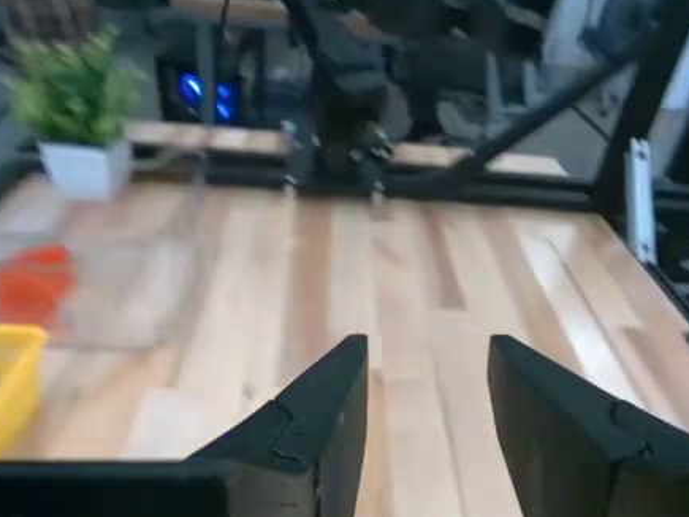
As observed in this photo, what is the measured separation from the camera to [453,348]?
0.437 m

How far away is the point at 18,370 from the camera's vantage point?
0.317m

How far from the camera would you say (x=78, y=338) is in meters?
0.418

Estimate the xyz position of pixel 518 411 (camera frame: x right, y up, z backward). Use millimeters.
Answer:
(30, -26, -85)

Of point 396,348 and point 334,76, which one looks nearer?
point 396,348

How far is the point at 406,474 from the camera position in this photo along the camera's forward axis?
0.334 meters

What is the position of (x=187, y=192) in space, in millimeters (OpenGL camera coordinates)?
(-185, 78, -630)

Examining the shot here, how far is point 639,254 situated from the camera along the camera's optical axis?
1.912 ft

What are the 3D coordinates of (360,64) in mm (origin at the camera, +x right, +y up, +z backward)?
(19, 217, -581)

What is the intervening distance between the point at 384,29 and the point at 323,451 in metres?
0.359

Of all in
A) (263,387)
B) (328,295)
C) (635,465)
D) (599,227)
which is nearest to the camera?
(635,465)

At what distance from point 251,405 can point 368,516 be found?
117mm

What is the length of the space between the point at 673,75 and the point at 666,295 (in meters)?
0.255

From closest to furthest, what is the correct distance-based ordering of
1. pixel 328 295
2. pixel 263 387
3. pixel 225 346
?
pixel 263 387 → pixel 225 346 → pixel 328 295

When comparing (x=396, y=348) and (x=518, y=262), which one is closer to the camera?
(x=396, y=348)

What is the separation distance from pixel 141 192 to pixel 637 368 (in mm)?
558

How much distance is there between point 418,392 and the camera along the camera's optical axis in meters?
0.394

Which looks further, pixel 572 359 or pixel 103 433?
pixel 572 359

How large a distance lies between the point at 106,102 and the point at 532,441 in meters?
0.563

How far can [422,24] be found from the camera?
1.199ft

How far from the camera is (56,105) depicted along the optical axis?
1.736 feet

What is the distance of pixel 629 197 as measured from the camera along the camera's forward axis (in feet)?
1.992

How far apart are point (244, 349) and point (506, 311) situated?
245 mm
